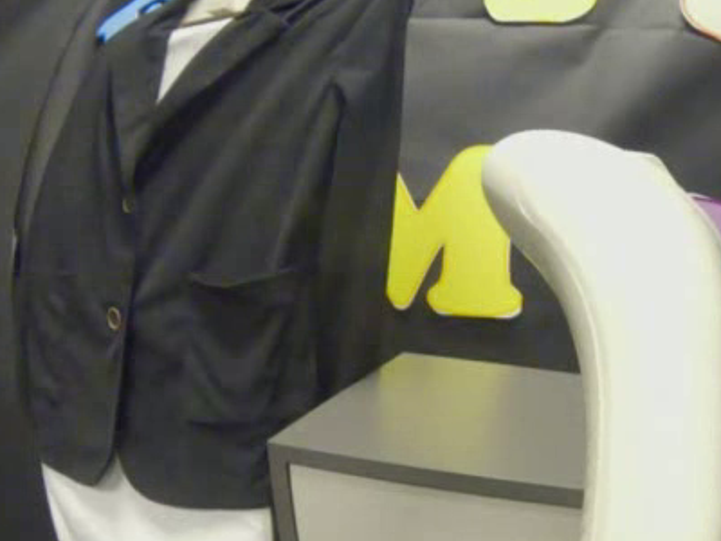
Between the grey cabinet at pixel (483,457) and the black jacket at pixel (209,240), the distance is 33.8 cm.
Going straight from point (301,201) to point (711,175) covers 69.5 cm.
Relative to the camera, point (500,136) is deeper than the black jacket at pixel (209,240) by 40.7 cm.
In the comparison between point (711,175) and the grey cabinet at pixel (483,457), the closer to the camera is the grey cabinet at pixel (483,457).
Of point (301,201) and point (359,372), the one with the larger depth is point (359,372).
Of point (381,534) and point (694,24), the one in front from the camera's view is point (381,534).
The camera sees point (337,408) at a depth of 52.3 cm.
